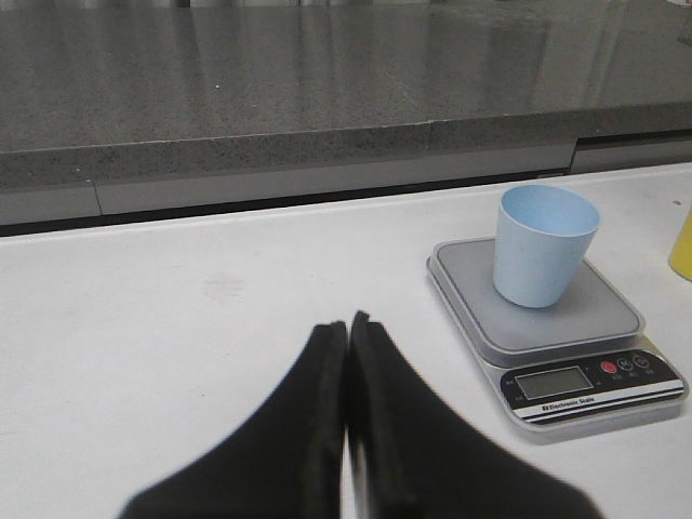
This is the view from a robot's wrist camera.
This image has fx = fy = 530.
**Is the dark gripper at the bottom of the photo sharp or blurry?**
Blurry, out of focus

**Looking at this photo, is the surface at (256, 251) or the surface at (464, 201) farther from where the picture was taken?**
The surface at (464, 201)

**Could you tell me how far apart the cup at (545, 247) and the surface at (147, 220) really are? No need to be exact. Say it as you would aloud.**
Forty-four centimetres

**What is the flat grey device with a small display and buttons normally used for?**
It is used for weighing things.

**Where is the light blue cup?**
On the electronic scale

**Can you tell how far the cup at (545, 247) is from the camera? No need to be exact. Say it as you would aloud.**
Thirty-nine centimetres

